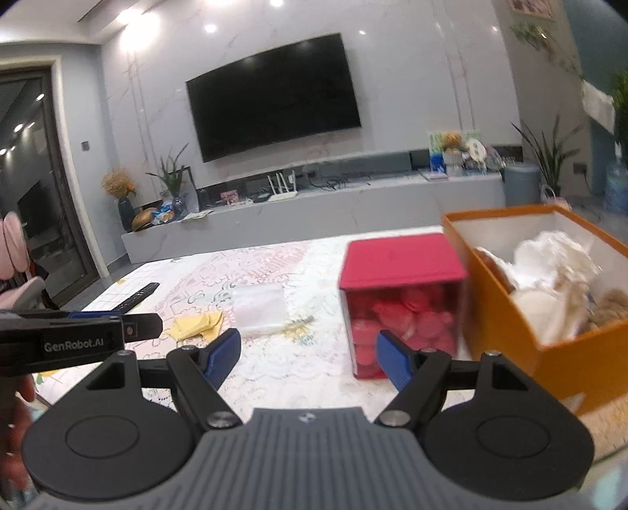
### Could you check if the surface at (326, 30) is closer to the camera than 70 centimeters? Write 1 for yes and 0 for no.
0

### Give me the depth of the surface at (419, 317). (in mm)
~256 millimeters

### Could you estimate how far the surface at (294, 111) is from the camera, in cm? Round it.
~173 centimeters

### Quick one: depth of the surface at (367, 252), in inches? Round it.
~12 inches

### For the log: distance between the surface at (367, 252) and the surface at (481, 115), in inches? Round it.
~76 inches

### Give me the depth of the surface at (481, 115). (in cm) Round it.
~154 centimeters

